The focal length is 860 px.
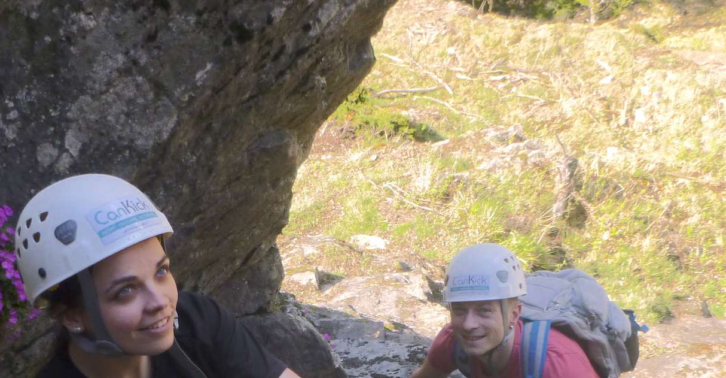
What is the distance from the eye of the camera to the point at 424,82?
57.8 feet

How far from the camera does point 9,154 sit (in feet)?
11.2

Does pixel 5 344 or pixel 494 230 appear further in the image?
pixel 494 230

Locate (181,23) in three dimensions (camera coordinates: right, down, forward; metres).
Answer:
(-0.76, -0.69, 3.62)

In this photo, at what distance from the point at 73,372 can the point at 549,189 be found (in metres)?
10.8

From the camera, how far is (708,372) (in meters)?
9.02

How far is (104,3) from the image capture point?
11.4ft

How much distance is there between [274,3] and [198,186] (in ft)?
3.15

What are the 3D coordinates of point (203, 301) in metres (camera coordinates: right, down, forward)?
(-0.51, 0.36, 2.77)

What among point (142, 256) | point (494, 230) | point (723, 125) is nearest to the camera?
point (142, 256)

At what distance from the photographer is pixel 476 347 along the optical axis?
371cm

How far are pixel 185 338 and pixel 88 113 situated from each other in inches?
50.3

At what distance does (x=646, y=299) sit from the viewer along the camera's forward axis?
36.2ft

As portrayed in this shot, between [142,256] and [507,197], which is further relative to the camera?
[507,197]

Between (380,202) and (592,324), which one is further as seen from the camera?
(380,202)

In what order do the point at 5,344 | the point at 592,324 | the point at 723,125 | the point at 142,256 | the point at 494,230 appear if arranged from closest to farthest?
the point at 142,256, the point at 5,344, the point at 592,324, the point at 494,230, the point at 723,125

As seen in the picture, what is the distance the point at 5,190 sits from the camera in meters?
3.39

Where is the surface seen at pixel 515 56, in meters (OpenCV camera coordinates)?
(3.30, -2.87, 18.59)

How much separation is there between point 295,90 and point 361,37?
1.95ft

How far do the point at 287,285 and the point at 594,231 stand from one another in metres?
5.68

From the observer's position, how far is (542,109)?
16.2 m

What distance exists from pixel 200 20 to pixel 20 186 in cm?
99

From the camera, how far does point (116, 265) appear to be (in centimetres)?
243
